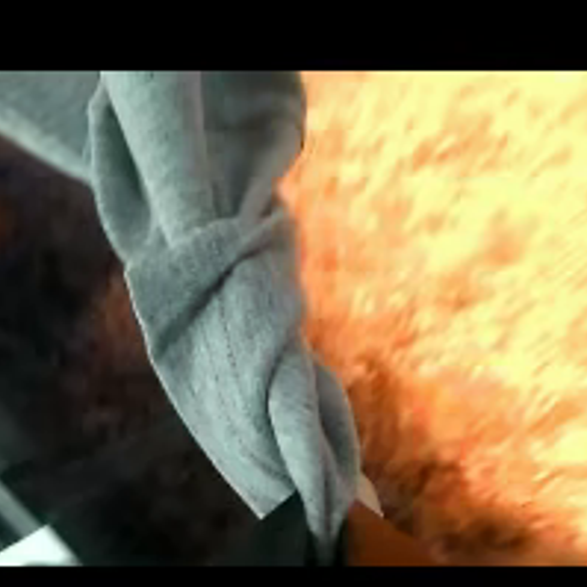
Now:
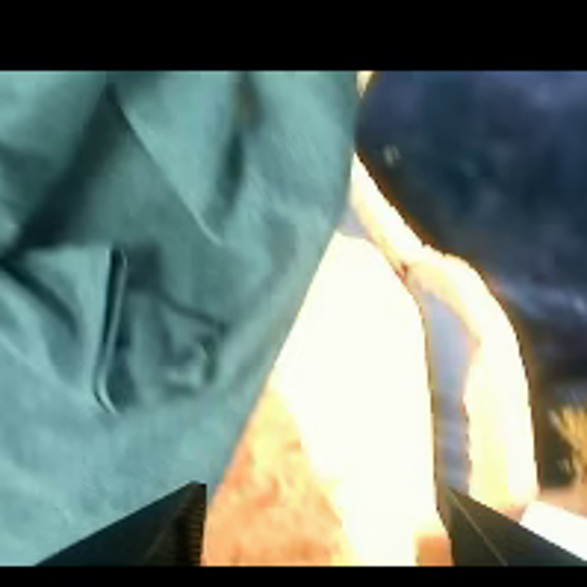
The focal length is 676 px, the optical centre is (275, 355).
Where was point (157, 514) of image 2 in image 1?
on the gripper
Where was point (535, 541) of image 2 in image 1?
on the gripper
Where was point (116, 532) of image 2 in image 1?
on the gripper
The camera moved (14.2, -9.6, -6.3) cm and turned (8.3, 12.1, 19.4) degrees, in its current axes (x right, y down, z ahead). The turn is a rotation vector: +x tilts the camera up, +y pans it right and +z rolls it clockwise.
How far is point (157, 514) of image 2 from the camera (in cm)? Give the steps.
In image 1: it moves with the camera, so can't triangulate
Depth ≈ 15.6 cm
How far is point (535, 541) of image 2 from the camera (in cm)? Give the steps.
In image 1: it moves with the camera, so can't triangulate
Depth ≈ 14.4 cm
